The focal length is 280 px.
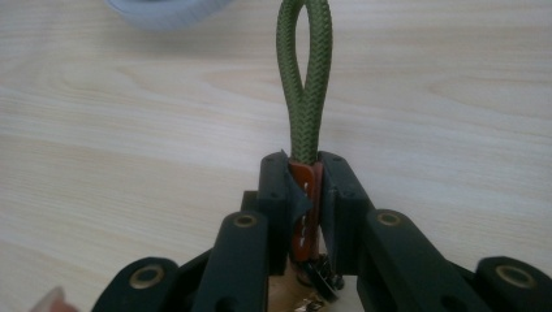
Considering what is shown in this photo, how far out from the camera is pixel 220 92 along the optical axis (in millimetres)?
197

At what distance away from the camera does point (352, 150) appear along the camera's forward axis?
158 mm

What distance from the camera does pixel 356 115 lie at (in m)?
0.163

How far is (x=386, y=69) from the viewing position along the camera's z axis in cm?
16.5

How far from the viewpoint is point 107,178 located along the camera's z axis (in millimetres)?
208

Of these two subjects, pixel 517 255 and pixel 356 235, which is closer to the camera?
pixel 356 235

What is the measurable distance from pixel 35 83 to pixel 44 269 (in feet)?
0.579

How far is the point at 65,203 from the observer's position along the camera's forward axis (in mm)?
215

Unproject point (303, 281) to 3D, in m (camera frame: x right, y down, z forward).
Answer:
(0.009, 0.040, 0.090)

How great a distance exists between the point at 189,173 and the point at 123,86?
0.345ft

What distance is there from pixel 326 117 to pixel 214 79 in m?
0.087

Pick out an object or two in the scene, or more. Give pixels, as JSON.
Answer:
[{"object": "keychain", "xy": [302, 83]}]

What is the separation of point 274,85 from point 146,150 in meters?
0.103

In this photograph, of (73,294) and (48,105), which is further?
(48,105)

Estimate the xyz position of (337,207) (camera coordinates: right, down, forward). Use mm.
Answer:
(16, 14, 75)

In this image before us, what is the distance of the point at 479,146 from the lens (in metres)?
0.139

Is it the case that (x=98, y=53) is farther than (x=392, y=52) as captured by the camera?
Yes

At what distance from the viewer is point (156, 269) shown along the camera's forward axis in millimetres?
57
